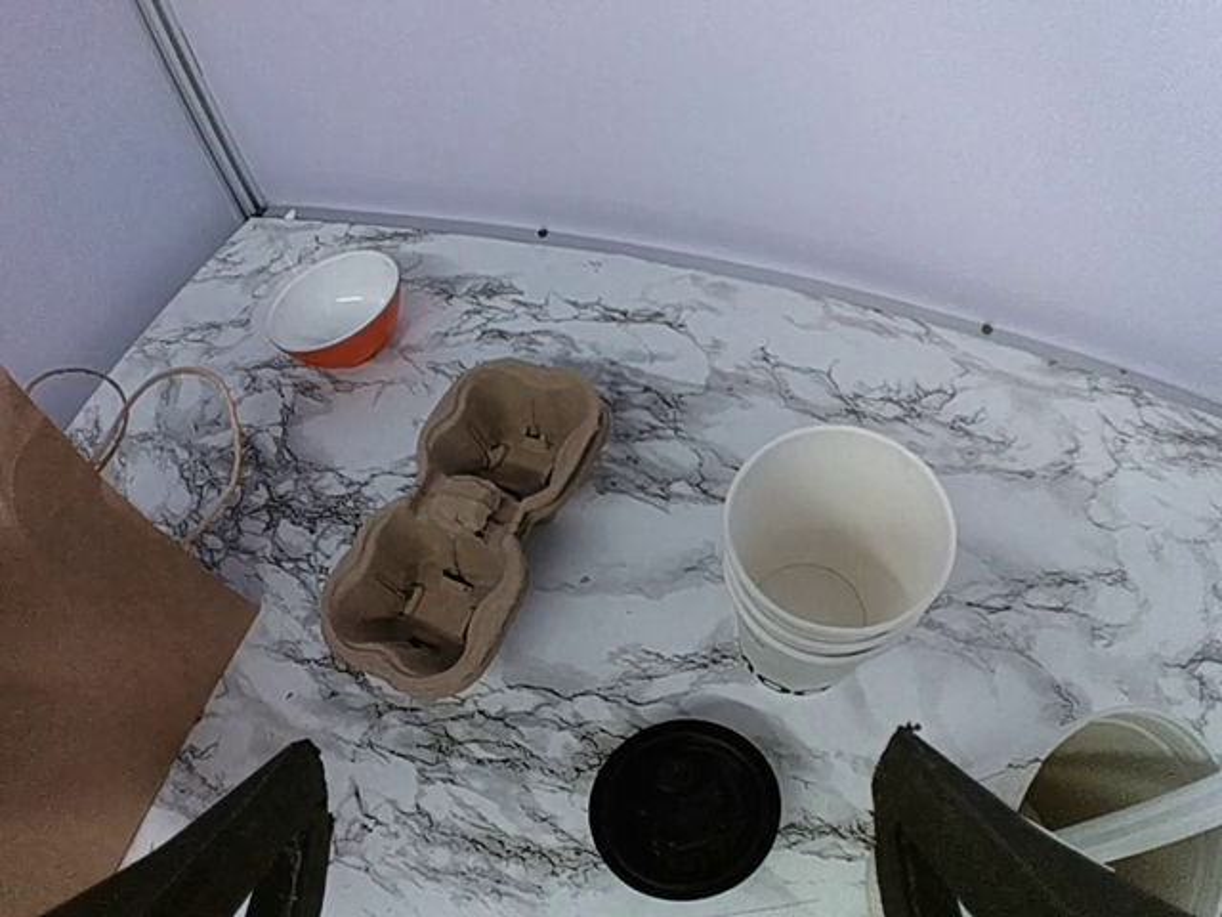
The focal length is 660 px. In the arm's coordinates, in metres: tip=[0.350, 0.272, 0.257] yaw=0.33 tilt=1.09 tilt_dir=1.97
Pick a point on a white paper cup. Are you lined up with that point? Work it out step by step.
White paper cup: pixel (837, 516)
Going straight down, the gripper lands at: (660, 844)
Gap right in the image ~ 0.091 m
Gap up in the image ~ 0.133 m
Image right, in the arm's axes = (cos(yaw), sin(yaw)) = (cos(0.33), sin(0.33)) = (0.946, 0.324)
Image up, in the arm's axes = (-sin(yaw), cos(yaw)) = (-0.324, 0.946)
Move = gap right * image right + gap up * image up = 0.091 * (0.946, 0.324) + 0.133 * (-0.324, 0.946) = (0.043, 0.155) m
Target = tip + move = (0.350, 0.272) + (0.043, 0.155) = (0.393, 0.427) m
Distance to move = sqrt(0.043**2 + 0.155**2) = 0.161 m
Lined up (within 0.02 m)? 0.161 >= 0.02, so no
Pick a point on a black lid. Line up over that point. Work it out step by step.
Black lid: pixel (684, 801)
Going straight down, the gripper lands at: (660, 844)
Gap right in the image ~ 0.013 m
Gap up in the image ~ 0.021 m
Image right, in the arm's axes = (cos(yaw), sin(yaw)) = (cos(0.33), sin(0.33)) = (0.946, 0.324)
Image up, in the arm's axes = (-sin(yaw), cos(yaw)) = (-0.324, 0.946)
Move = gap right * image right + gap up * image up = 0.013 * (0.946, 0.324) + 0.021 * (-0.324, 0.946) = (0.005, 0.024) m
Target = tip + move = (0.350, 0.272) + (0.005, 0.024) = (0.355, 0.296) m
Distance to move = sqrt(0.005**2 + 0.024**2) = 0.025 m
Lined up already (within 0.02 m)? 0.025 >= 0.02, so no
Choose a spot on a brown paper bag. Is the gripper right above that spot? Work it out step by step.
Brown paper bag: pixel (121, 635)
Going straight down, the gripper lands at: (660, 844)
Gap right in the image ~ -0.289 m
Gap up in the image ~ 0.081 m
Image right, in the arm's axes = (cos(yaw), sin(yaw)) = (cos(0.33), sin(0.33)) = (0.946, 0.324)
Image up, in the arm's axes = (-sin(yaw), cos(yaw)) = (-0.324, 0.946)
Move = gap right * image right + gap up * image up = -0.289 * (0.946, 0.324) + 0.081 * (-0.324, 0.946) = (-0.300, -0.017) m
Target = tip + move = (0.350, 0.272) + (-0.300, -0.017) = (0.050, 0.255) m
Distance to move = sqrt((-0.300)**2 + (-0.017)**2) = 0.300 m
Lined up (within 0.02 m)? 0.300 >= 0.02, so no
